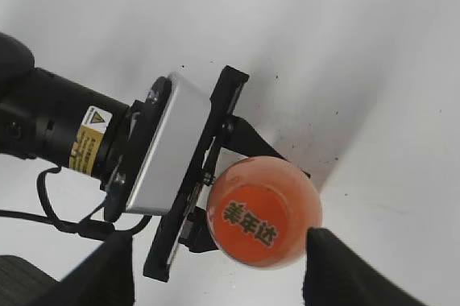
What's the orange label at (251, 215)'s width? Measure in cm.
=> around 2.8 cm
